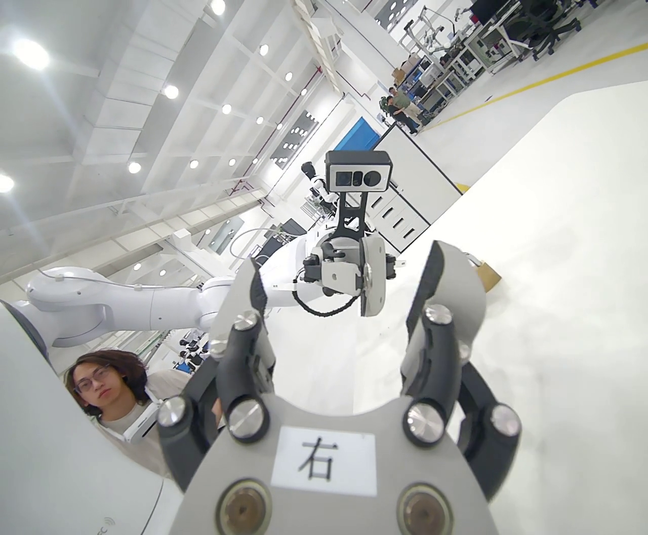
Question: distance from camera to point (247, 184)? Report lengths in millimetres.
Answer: 6033 mm

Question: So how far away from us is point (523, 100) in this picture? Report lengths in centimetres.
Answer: 238.3 cm

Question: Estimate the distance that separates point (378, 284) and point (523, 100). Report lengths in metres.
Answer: 3.396 m

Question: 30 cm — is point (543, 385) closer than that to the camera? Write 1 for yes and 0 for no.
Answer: 1

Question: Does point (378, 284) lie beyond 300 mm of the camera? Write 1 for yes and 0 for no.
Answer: 0

